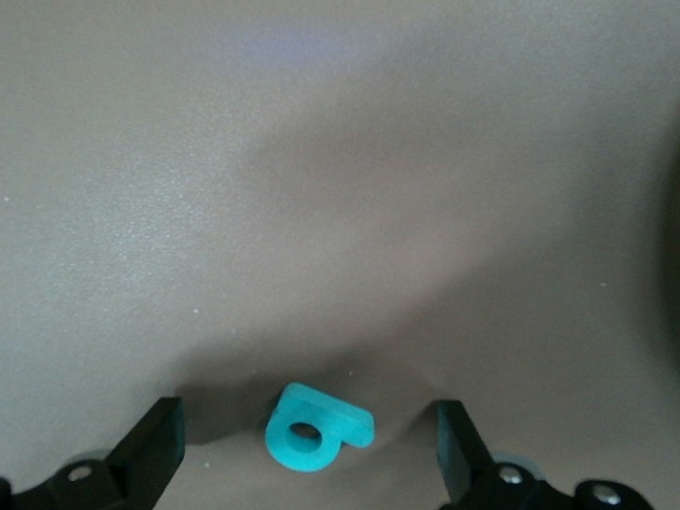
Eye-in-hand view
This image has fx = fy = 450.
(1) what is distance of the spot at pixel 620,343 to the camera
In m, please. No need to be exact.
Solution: 0.14 meters
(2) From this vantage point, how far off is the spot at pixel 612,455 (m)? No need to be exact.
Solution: 0.15 meters
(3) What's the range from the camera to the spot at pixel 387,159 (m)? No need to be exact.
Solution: 0.13 meters
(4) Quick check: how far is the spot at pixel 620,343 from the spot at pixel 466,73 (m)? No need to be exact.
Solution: 0.10 meters
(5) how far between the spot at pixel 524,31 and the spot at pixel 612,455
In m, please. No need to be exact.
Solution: 0.14 meters
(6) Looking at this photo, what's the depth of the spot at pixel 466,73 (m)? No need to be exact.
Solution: 0.13 meters
